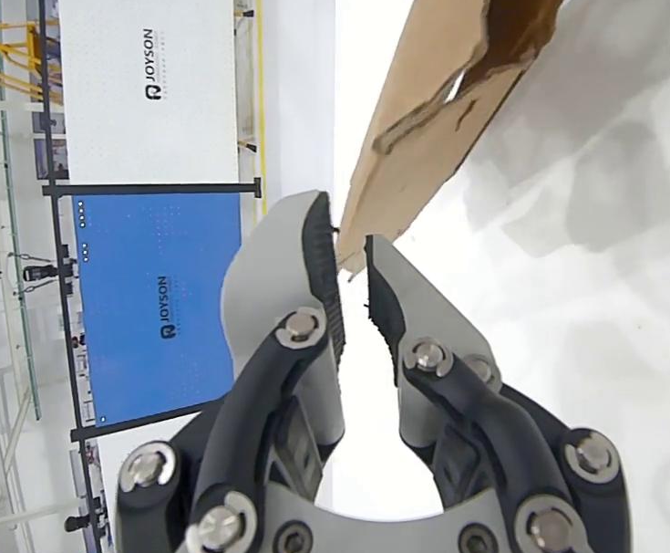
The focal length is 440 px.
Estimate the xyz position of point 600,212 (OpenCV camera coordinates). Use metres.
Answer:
(0.125, -0.030, 0.191)

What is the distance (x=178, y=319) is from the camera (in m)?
2.796

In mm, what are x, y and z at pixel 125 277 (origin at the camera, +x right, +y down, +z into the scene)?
(-1203, 5, 2637)

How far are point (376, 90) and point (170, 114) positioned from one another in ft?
8.424

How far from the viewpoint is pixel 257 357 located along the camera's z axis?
8.7cm

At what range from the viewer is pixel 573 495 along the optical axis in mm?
71

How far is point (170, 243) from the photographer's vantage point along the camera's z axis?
8.862 feet

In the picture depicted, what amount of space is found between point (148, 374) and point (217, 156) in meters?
1.381

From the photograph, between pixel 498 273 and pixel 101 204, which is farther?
pixel 101 204

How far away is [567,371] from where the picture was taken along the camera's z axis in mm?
219

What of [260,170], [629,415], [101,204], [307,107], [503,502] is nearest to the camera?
[503,502]

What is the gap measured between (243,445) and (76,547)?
6.020 metres

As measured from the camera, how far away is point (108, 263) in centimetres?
259.2

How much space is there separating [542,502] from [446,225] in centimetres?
24.0

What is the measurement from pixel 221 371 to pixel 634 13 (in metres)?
3.005

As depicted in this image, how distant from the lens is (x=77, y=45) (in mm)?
2314

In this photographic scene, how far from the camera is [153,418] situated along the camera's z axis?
9.235 ft

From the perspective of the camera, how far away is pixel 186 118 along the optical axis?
8.590 ft

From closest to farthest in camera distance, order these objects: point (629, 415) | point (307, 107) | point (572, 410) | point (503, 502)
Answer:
point (503, 502)
point (629, 415)
point (572, 410)
point (307, 107)

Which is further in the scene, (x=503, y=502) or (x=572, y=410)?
(x=572, y=410)

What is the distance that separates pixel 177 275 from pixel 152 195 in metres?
0.490

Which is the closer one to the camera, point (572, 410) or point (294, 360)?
point (294, 360)

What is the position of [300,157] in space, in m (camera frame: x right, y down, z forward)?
(-0.174, -0.596, 2.184)
